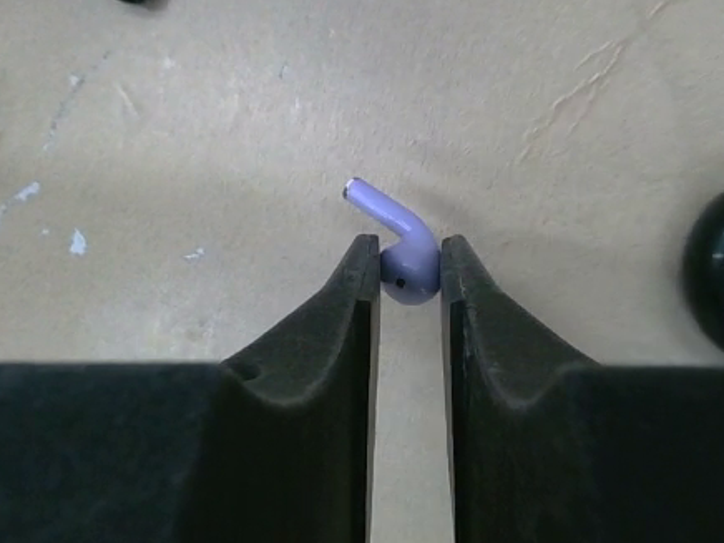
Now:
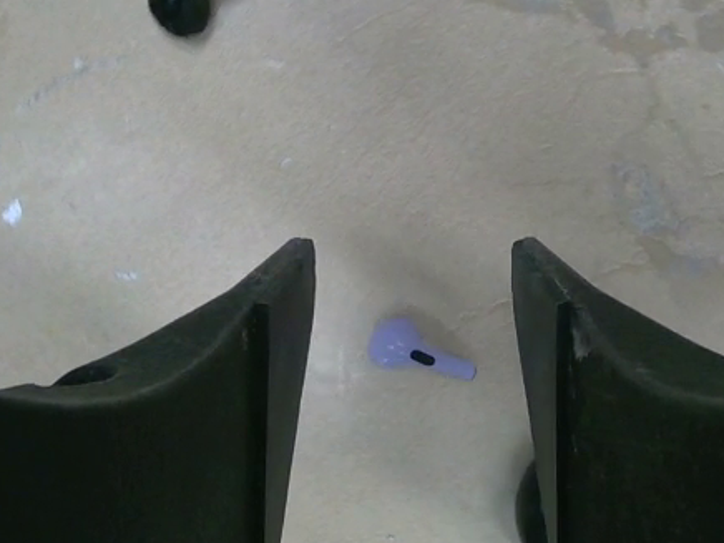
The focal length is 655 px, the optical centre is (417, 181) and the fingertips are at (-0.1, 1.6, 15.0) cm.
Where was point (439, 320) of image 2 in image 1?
[506, 153]
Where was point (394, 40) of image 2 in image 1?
out of view
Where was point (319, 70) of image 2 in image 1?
out of view
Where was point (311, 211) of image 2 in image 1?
[329, 105]
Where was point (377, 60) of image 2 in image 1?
out of view
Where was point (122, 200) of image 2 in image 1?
[160, 183]
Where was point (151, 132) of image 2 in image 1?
[158, 106]
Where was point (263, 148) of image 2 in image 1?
[258, 69]
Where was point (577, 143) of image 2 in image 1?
out of view
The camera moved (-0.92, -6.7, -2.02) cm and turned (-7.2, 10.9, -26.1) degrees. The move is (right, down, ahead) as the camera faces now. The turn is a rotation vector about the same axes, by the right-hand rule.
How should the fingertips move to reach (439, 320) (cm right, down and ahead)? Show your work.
Match in image 1: (506, 153)
Lens distortion: small
With the camera's turn undone = (506, 153) rotated by (7.2, -10.9, 26.1) degrees = (407, 87)
Shift in y = 87 - 320 = -233 px
Pixels from centre = 87 - 181 = -94 px
Depth = (focal length * move down - pixels from centre * move ahead) / shift = (655 * (-6.7) - (-94) * (-2.02)) / (-233) = (-4388.5 - 189.88) / (-233) = -4578.38 / (-233) = 19.6 cm
Right of the camera = (x - centre x) * depth / focal length = (439 - 417) * 19.6 / 655 = 0.7 cm
Down from the camera = (y - centre y) * depth / focal length = (320 - 181) * 19.6 / 655 = 4.2 cm
Offset = (right, down, depth) - fingertips = (0.7, 4.2, 19.6) - (-0.1, 1.6, 15.0) = (0.8, 2.6, 4.6) cm
Between the fingers? no
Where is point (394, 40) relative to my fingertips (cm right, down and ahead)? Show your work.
Match in image 1: out of view, so can't triangulate
Estimated depth ≈ 18.2 cm
Right of the camera = (x - centre x) * depth / focal length = (394 - 417) * 18.2 / 655 = -0.6 cm
Down from the camera = (y - centre y) * depth / focal length = (40 - 181) * 18.2 / 655 = -3.9 cm
Offset = (right, down, depth) - fingertips = (-0.6, -3.9, 18.2) - (-0.1, 1.6, 15.0) = (-0.5, -5.5, 3.2) cm
Between the fingers? no
